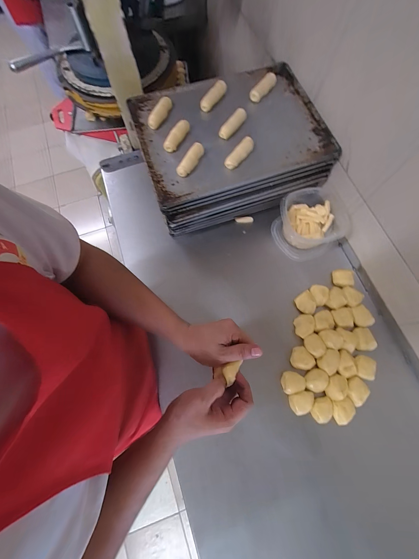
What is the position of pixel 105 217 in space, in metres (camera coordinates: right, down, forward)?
(-0.875, -0.513, 1.846)

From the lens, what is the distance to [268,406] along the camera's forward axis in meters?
0.513

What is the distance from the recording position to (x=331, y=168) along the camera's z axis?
60.6 cm

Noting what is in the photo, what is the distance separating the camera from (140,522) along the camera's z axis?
1062mm

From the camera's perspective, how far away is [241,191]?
21.78 inches

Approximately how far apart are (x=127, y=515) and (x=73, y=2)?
1.131m

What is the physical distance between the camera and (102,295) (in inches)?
13.15

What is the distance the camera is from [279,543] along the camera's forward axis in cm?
41.8

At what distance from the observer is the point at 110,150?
35.19 inches

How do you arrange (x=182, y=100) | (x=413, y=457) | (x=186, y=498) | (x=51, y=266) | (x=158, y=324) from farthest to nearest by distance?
(x=182, y=100)
(x=413, y=457)
(x=186, y=498)
(x=158, y=324)
(x=51, y=266)

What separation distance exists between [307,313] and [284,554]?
1.637 ft

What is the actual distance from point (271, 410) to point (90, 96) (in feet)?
3.569

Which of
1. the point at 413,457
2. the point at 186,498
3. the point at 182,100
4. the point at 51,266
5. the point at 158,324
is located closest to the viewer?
the point at 51,266

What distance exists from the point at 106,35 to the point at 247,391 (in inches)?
31.68

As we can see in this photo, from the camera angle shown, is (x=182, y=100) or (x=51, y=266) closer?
(x=51, y=266)

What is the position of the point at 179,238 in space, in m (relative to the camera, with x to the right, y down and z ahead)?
(-0.090, -0.119, 0.659)

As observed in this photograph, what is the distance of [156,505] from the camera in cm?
108.5

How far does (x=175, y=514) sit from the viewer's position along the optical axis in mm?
1079

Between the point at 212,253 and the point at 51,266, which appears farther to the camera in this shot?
the point at 212,253

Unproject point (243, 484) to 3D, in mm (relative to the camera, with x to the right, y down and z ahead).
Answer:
(71, 432, 442)

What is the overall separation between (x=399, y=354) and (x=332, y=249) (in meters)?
0.324

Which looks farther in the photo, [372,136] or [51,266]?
[372,136]

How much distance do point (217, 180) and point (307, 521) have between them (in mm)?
750
